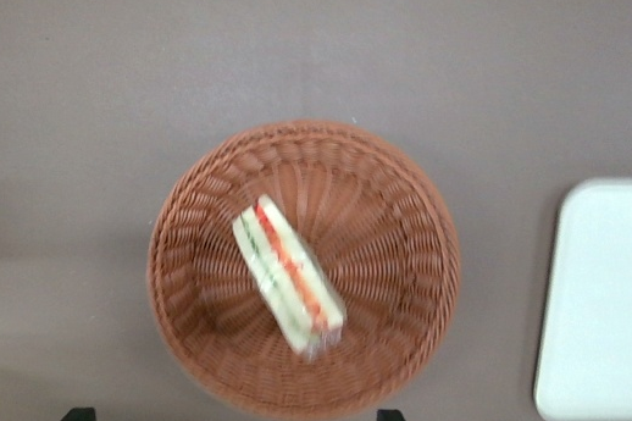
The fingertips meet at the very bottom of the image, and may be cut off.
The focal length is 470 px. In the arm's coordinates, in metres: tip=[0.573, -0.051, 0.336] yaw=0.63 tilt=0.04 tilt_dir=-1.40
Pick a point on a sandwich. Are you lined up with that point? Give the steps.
Sandwich: pixel (287, 277)
Where the gripper would land: (265, 263)
Gap right in the image: about 0.019 m
Gap up in the image: about -0.010 m
Image right, in the arm's axes = (cos(yaw), sin(yaw)) = (cos(0.63), sin(0.63)) = (0.808, 0.589)
Image up, in the arm's axes = (-sin(yaw), cos(yaw)) = (-0.589, 0.808)
Move = gap right * image right + gap up * image up = 0.019 * (0.808, 0.589) + (-0.010) * (-0.589, 0.808) = (0.021, 0.003) m
Target = tip + move = (0.573, -0.051) + (0.021, 0.003) = (0.594, -0.048) m
Length of the move = sqrt(0.021^2 + 0.003^2) = 0.021 m
Lined up (within 0.02 m)? 0.021 >= 0.02, so no
